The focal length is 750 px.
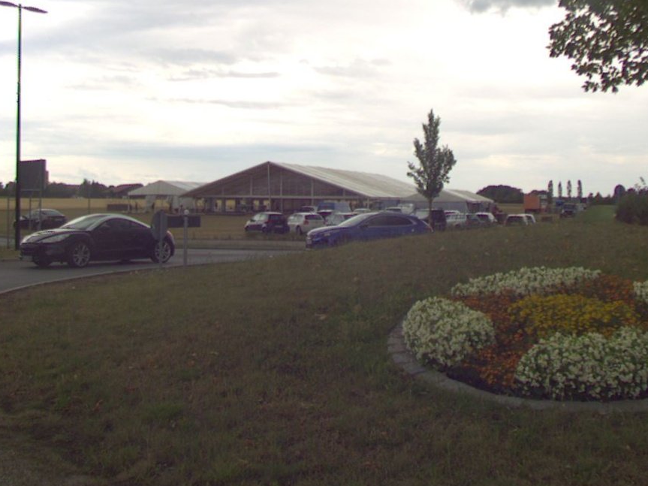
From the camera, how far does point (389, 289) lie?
731 centimetres

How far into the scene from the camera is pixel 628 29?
11.3m

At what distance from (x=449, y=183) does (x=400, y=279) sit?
84.1 ft

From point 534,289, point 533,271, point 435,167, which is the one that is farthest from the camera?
point 435,167

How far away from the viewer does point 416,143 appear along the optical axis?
3277 cm

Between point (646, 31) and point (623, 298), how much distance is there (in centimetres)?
687

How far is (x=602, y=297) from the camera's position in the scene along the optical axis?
6013 millimetres

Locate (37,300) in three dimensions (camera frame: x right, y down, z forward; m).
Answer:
(-4.38, 0.84, 11.41)

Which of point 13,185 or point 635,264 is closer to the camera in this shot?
point 635,264

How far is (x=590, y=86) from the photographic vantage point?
1227cm

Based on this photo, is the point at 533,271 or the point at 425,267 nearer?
the point at 533,271

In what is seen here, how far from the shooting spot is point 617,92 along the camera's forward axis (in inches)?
483

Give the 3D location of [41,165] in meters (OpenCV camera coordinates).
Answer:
(-9.37, -2.49, 24.35)

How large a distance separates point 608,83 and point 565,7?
5.73 feet

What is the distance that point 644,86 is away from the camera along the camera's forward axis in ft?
39.9

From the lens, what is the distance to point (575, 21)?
38.3ft

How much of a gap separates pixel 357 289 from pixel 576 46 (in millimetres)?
6453

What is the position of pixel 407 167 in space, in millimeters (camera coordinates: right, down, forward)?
(3550, -3211, 32280)

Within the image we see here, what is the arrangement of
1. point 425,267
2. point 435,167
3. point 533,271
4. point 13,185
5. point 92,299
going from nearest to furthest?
1. point 533,271
2. point 425,267
3. point 92,299
4. point 13,185
5. point 435,167

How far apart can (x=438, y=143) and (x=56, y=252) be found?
61.8ft

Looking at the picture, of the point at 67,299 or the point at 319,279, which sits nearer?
the point at 319,279

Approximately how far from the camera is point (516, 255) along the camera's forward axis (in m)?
8.53

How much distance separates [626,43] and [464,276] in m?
6.34
